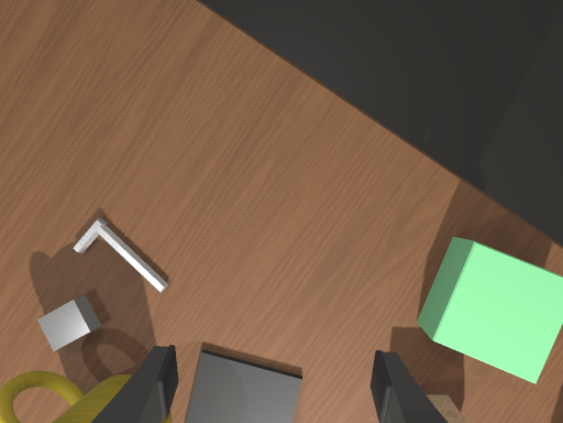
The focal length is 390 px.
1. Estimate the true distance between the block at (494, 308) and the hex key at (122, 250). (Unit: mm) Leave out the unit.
238
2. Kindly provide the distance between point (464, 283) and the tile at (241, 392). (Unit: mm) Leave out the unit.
162
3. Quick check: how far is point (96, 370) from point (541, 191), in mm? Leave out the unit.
1072
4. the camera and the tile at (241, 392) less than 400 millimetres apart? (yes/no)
yes
